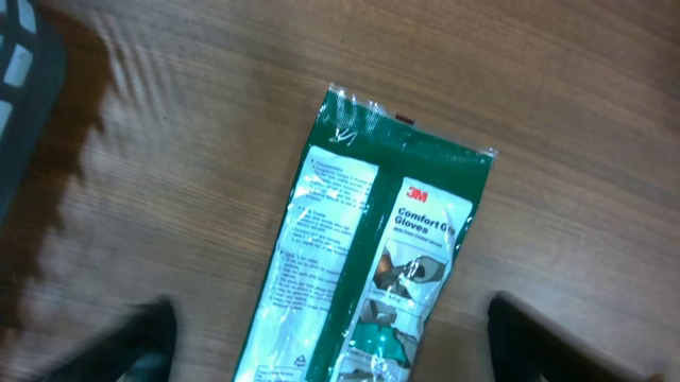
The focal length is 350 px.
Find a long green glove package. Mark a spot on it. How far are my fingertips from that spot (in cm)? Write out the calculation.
Where the fingertips would meet: at (337, 313), depth ≈ 9.5 cm
Long green glove package: at (386, 192), depth ≈ 24.9 cm
Ahead = object depth - fingertip depth = 24.9 - 9.5 = 15.4 cm
Right of the fingertips ≈ 3.4 cm
Down from the fingertips ≈ -3.3 cm
Straight-line distance = √(ahead² + right² + down²) = √(15.4² + 3.4² + (-3.3)²) = 16.1 cm
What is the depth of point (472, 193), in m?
0.26
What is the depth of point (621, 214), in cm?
29.4
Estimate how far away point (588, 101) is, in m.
0.29
